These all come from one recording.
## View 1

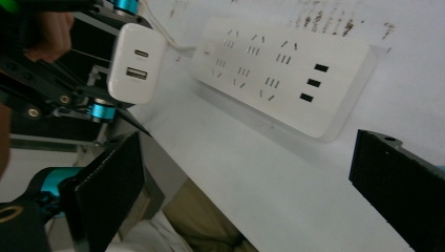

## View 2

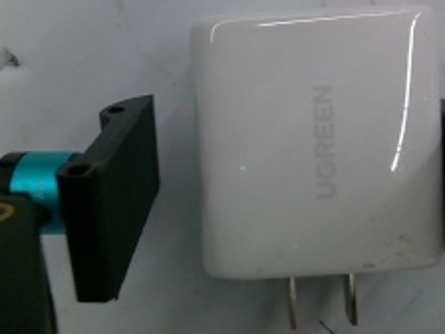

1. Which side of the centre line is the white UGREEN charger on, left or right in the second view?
right
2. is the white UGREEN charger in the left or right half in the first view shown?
left
